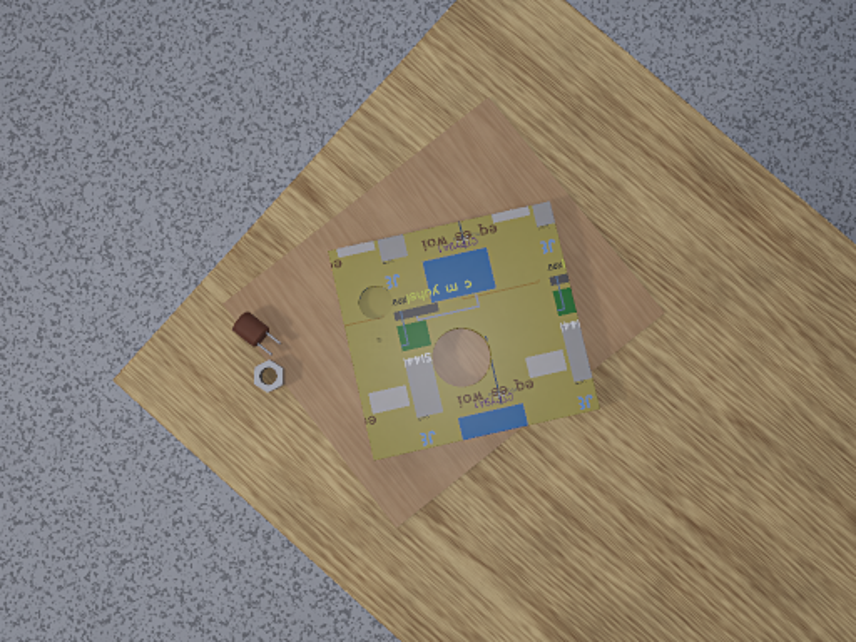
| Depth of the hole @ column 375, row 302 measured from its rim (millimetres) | 6 |
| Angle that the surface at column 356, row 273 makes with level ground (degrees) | 0 |
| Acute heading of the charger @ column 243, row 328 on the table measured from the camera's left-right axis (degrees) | 38 |
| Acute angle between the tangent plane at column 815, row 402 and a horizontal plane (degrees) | 0 |
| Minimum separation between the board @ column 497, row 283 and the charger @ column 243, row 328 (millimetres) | 60 |
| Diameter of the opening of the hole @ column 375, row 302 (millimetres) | 31 |
